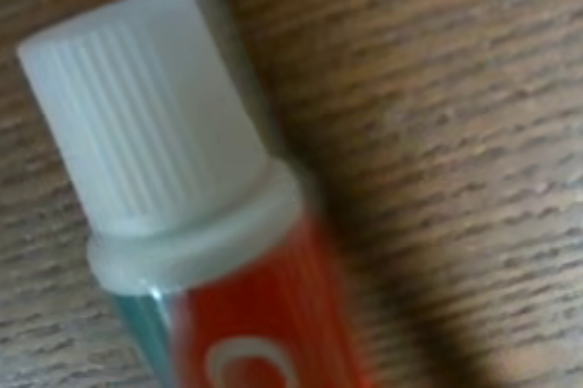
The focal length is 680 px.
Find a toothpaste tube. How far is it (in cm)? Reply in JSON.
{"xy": [212, 262], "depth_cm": 6.1}
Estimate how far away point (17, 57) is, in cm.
7.5
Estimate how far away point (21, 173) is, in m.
0.08
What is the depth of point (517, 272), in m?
0.09
